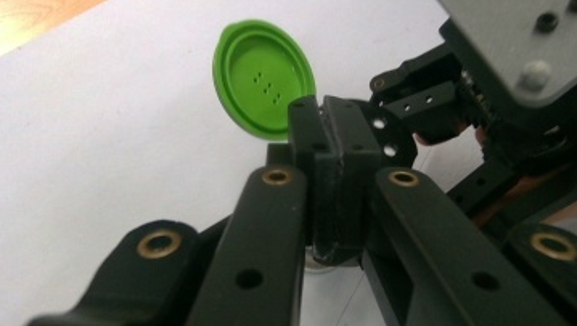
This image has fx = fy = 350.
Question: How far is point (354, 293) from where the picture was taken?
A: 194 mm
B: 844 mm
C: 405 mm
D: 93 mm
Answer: A

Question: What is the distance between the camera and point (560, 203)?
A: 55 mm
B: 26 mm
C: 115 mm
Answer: C

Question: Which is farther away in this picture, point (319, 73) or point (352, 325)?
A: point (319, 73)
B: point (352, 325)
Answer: A

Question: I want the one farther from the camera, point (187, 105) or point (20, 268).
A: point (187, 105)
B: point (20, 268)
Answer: A

